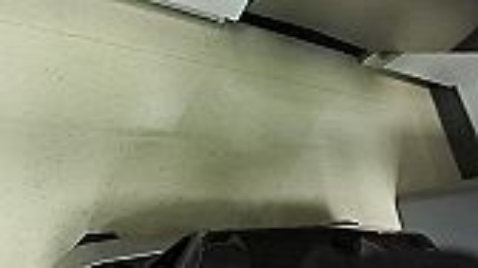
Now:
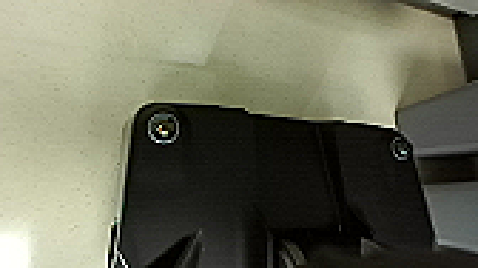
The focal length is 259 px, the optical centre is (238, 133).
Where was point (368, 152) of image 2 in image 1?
out of view
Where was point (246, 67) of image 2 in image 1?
[225, 140]
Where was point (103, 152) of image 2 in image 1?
out of view
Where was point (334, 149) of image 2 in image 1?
out of view
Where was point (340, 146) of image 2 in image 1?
out of view
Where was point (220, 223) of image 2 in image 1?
out of view
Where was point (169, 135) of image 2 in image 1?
out of view
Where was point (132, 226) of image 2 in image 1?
out of view
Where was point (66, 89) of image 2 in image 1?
out of view
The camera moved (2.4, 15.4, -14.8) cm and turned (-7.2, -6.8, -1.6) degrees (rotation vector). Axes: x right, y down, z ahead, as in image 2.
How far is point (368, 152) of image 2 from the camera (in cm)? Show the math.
Same point in image 1: out of view, so can't triangulate
Estimated depth ≈ 58.2 cm
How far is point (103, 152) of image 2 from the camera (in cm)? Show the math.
Same point in image 1: out of view, so can't triangulate
Estimated depth ≈ 67.9 cm
